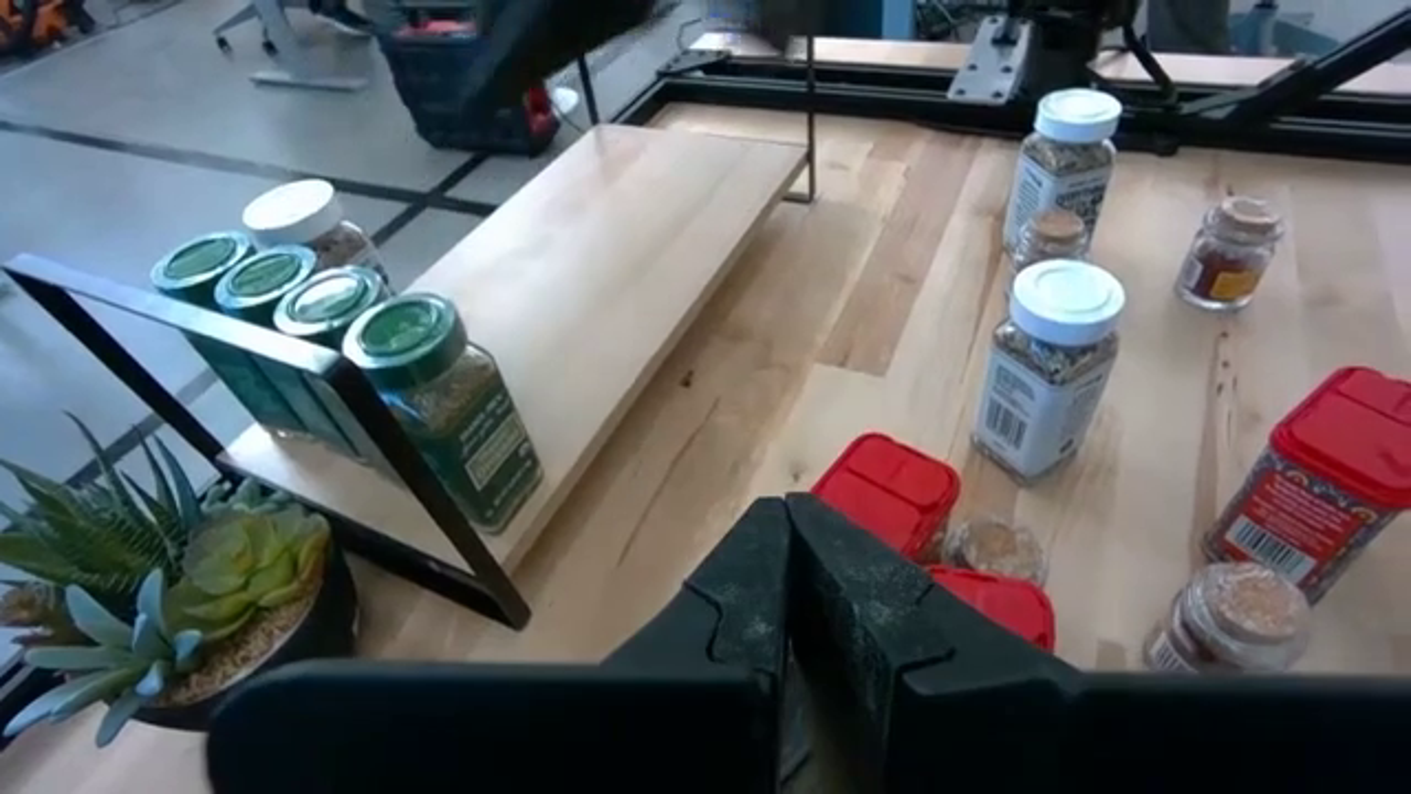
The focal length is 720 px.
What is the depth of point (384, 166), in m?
2.837
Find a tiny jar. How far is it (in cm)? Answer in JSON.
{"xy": [1242, 230], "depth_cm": 40.4}
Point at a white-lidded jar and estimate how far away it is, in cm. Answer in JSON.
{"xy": [296, 210], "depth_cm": 33.9}
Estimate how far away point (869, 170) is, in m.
0.603
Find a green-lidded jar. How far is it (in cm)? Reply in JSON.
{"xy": [433, 373], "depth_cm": 27.1}
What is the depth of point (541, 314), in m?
0.445
